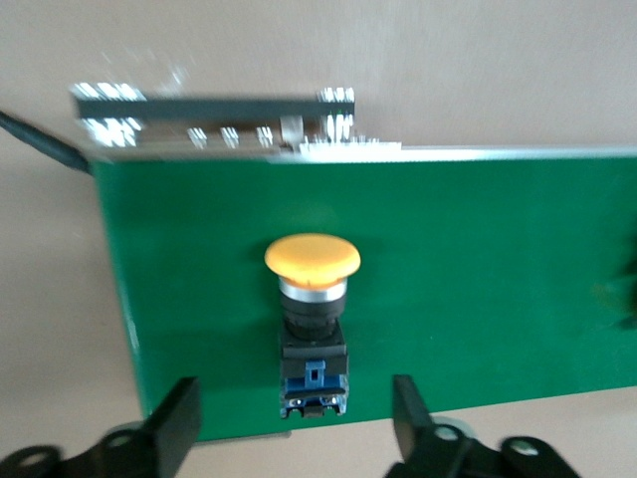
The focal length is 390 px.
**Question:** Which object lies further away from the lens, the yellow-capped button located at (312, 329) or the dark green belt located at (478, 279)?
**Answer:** dark green belt

